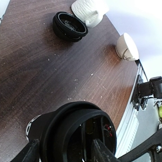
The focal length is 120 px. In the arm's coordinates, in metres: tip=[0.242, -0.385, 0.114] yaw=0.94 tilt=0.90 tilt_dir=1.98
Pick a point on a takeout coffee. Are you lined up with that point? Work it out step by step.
Takeout coffee: pixel (55, 134)
Going straight down, the gripper lands at: (31, 133)
Offset right in the image ≈ -0.009 m (measured parallel to the ground, though from here the point appears right of the landing spot)
Offset up in the image ≈ 0.011 m
Image right, in the arm's axes = (cos(yaw), sin(yaw)) = (cos(0.94), sin(0.94)) = (0.590, 0.808)
Image up, in the arm's axes = (-sin(yaw), cos(yaw)) = (-0.808, 0.590)
Move = offset right * image right + offset up * image up = -0.009 * (0.590, 0.808) + 0.011 * (-0.808, 0.590) = (-0.014, -0.001) m
New position = tip + move = (0.242, -0.385) + (-0.014, -0.001) = (0.228, -0.386) m
Distance to move = sqrt((-0.014)^2 + (-0.001)^2) = 0.014 m
Lined up (within 0.02 m)? 0.014 < 0.02, so yes
